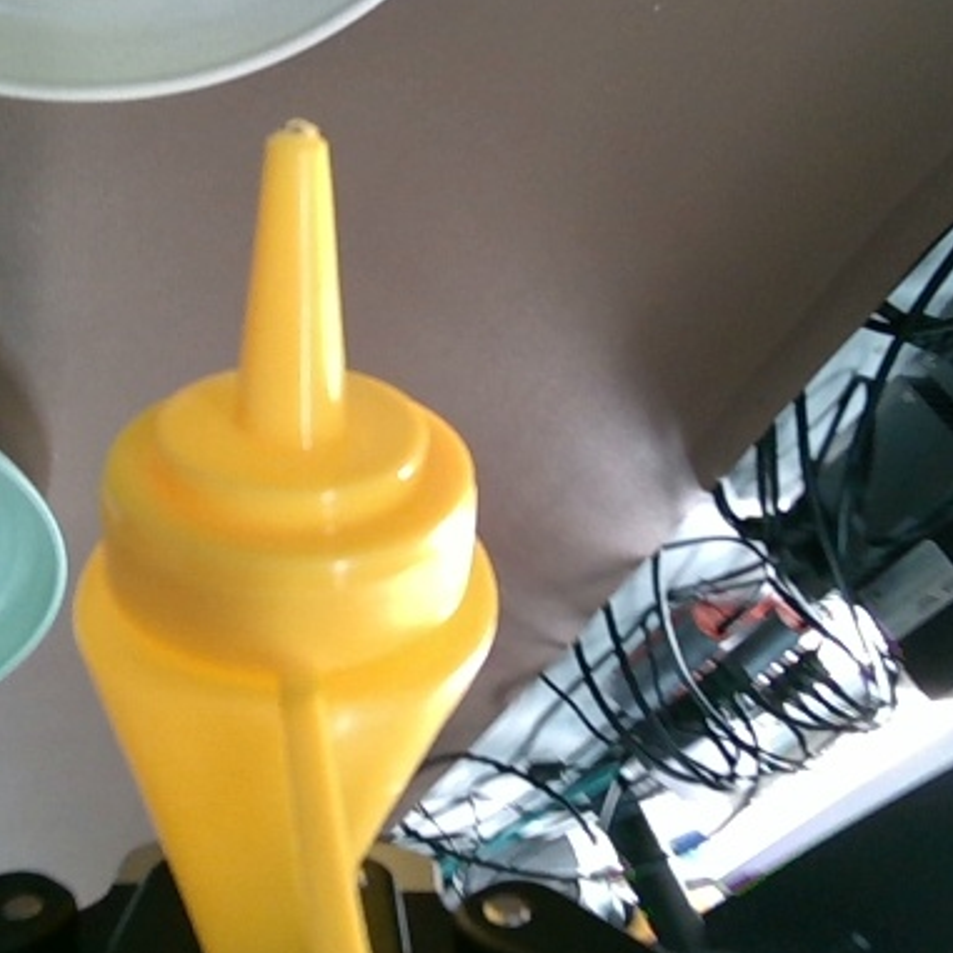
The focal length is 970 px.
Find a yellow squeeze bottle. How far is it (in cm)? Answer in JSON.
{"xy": [288, 594], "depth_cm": 8.4}
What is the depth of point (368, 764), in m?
0.090
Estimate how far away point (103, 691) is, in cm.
9.2
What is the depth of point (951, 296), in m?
0.421
